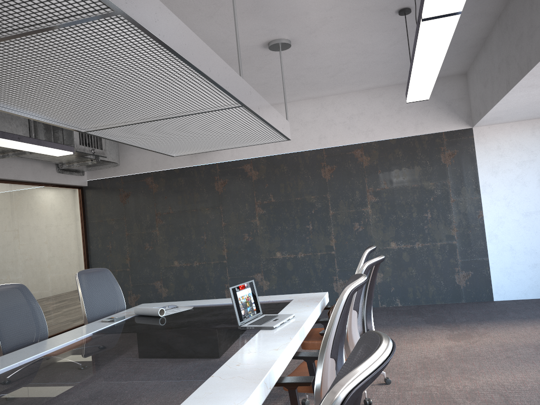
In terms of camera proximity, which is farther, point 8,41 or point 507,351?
point 507,351

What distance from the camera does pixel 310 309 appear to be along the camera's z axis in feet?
11.6

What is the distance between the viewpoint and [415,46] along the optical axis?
3052 millimetres

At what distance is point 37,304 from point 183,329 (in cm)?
136

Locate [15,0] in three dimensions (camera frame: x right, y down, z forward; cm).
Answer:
(-92, -73, 168)

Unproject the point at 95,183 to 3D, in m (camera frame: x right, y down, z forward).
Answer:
(-3.13, -0.34, 8.38)

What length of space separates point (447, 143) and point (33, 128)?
5.72 meters

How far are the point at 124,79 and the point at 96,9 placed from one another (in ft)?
2.77

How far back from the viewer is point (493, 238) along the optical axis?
6.78m

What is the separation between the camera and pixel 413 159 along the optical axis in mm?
7071

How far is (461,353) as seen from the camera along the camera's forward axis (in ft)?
14.8

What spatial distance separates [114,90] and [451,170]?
5500 mm

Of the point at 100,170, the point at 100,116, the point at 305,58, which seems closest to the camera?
the point at 100,116

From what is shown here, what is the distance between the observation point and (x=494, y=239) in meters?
6.78

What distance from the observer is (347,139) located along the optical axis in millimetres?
7316

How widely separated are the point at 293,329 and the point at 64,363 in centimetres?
136

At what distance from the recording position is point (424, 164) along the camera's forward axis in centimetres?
703

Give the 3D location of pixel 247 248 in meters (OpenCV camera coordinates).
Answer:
(-0.37, 0.75, 7.67)

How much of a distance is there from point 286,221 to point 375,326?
2.29 meters

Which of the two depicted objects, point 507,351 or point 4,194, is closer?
point 507,351

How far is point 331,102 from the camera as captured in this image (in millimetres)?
7387

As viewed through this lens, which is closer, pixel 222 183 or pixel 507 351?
pixel 507 351

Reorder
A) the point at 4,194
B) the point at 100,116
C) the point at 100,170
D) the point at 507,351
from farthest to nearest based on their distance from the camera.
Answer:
the point at 100,170, the point at 4,194, the point at 507,351, the point at 100,116
